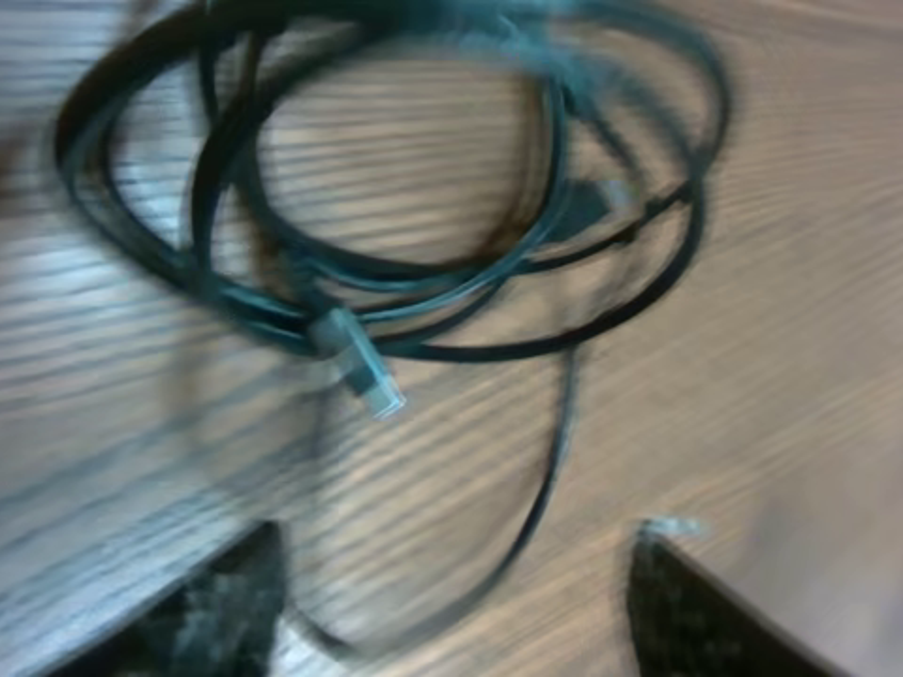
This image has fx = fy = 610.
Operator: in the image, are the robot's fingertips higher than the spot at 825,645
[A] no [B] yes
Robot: B
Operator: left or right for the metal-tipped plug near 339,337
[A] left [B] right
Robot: A
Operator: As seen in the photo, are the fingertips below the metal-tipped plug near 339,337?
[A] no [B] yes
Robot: B
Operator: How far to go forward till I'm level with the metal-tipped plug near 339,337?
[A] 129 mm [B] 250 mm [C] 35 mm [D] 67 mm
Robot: D
